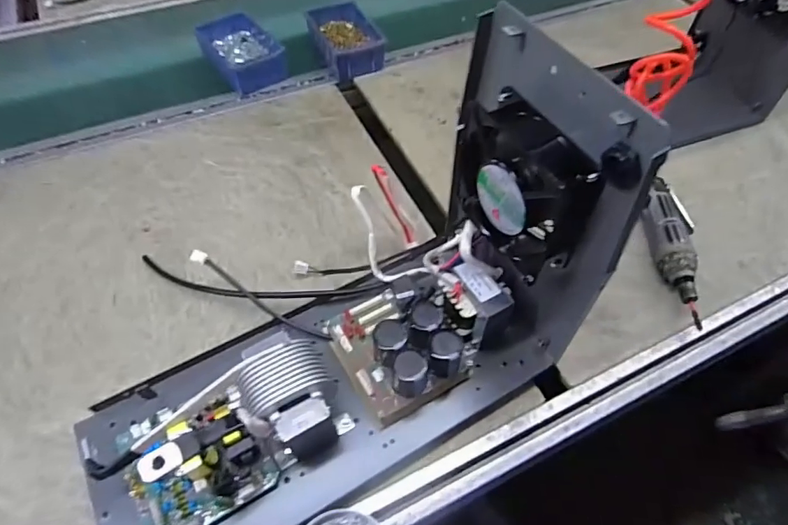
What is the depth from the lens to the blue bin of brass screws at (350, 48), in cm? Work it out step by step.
Edge pixels: (321, 7), (352, 82)
True size across the line of sight ~ 13.6 cm
Size in pixels = sqrt((352 - 321)**2 + (82 - 7)**2) = 81 px
Focal length ~ 480 px
Depth = focal length * true size / size in pixels = 480 * 13.6 / 81 = 80.6 cm
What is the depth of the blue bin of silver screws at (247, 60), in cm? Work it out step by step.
Edge pixels: (218, 19), (272, 85)
True size across the line of sight ~ 14.0 cm
Size in pixels = sqrt((272 - 218)**2 + (85 - 19)**2) = 85 px
Depth = focal length * true size / size in pixels = 480 * 14.0 / 85 = 79.1 cm
